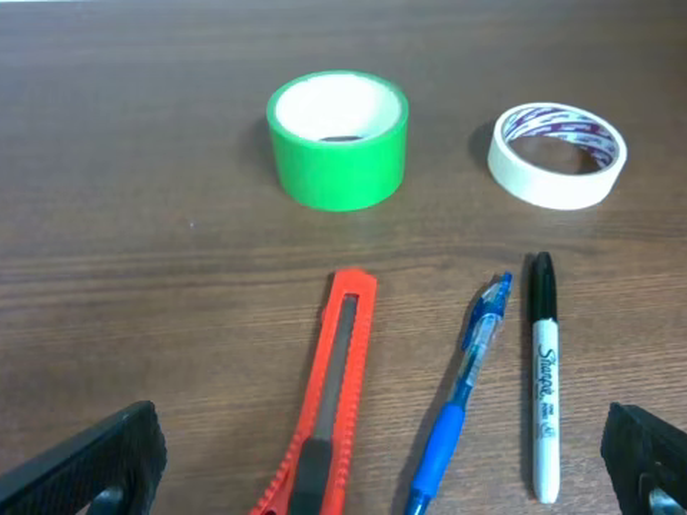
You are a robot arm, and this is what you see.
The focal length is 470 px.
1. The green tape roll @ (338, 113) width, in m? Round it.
Somewhere near 0.08 m.
